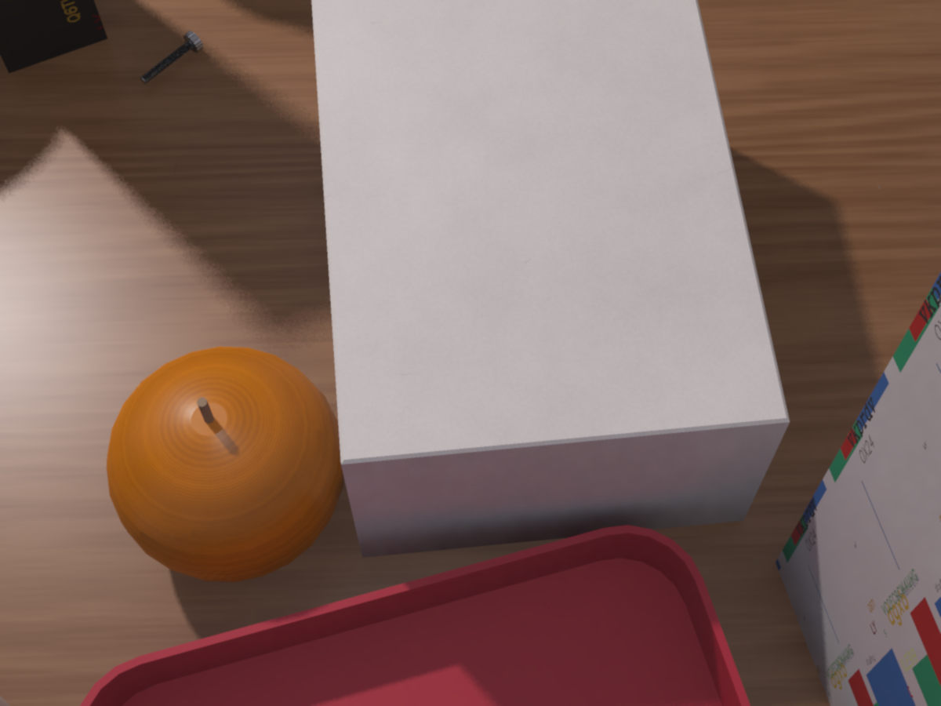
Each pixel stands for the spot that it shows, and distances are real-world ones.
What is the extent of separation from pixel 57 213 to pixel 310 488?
14.8cm

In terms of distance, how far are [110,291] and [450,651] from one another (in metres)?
0.154

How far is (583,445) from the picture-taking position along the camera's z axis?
34.4 centimetres

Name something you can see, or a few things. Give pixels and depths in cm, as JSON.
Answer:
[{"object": "box", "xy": [537, 273], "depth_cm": 36.2}]

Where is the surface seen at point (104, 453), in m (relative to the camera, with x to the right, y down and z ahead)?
(-0.106, 0.029, 0.417)

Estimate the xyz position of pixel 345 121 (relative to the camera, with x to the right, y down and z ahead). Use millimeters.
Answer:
(-33, -62, 384)

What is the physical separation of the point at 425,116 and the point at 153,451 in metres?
0.113

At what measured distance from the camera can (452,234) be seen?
1.206ft

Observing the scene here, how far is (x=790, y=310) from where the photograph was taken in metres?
0.436

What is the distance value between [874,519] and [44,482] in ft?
0.762

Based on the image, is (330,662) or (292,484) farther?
(330,662)

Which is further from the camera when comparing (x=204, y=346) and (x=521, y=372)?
(x=204, y=346)

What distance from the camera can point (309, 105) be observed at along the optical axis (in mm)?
472

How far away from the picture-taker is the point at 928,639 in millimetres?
303

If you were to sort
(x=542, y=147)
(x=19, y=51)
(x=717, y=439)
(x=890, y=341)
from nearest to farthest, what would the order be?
(x=717, y=439) < (x=542, y=147) < (x=890, y=341) < (x=19, y=51)

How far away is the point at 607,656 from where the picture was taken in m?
0.385

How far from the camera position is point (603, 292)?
0.359 m

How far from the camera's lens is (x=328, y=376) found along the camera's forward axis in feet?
1.401
